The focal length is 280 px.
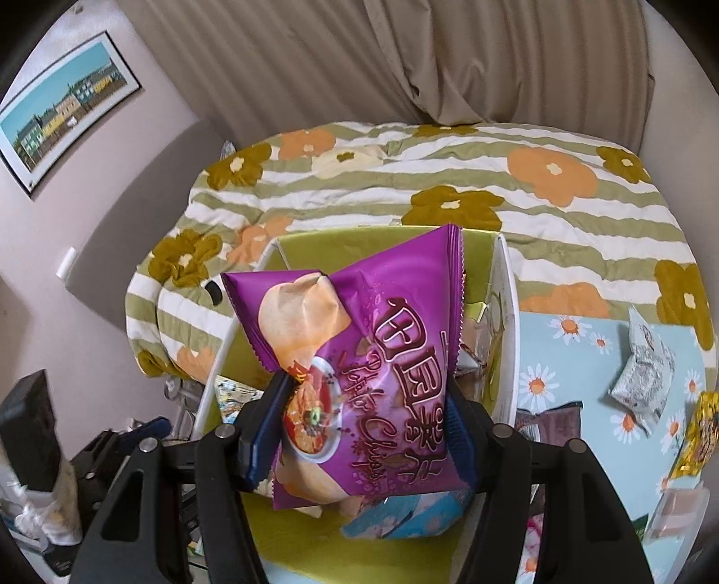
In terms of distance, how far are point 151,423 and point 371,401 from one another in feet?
0.66

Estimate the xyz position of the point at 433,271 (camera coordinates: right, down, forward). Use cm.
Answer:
(2.8, -1.3, 10.1)

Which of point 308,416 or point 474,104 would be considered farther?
point 474,104

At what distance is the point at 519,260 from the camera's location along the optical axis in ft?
1.72

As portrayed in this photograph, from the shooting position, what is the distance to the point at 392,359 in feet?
0.29

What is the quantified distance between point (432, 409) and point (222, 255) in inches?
35.98

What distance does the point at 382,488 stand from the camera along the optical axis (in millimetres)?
89

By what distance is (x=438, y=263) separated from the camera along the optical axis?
0.334 ft

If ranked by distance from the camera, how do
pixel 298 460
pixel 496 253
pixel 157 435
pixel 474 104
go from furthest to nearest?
pixel 474 104 → pixel 496 253 → pixel 157 435 → pixel 298 460

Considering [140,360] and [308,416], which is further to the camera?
[140,360]

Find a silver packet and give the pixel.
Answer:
(643, 378)

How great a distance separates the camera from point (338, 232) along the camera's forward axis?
0.917 feet

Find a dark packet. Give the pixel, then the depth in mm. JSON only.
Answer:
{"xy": [548, 425], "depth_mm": 176}

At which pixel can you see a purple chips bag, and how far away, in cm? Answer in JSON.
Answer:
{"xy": [382, 373], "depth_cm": 8.9}

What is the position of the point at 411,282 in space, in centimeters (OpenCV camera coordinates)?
(1.9, -0.9, 9.9)

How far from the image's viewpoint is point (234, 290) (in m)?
0.11

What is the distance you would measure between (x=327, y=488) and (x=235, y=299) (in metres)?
0.09

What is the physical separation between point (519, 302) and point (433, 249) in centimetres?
48.7

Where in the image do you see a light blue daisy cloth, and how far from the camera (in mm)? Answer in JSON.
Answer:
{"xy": [580, 360], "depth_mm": 244}

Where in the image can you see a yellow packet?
[697, 436]

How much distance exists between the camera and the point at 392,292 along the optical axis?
98 mm

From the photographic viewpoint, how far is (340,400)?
0.286ft
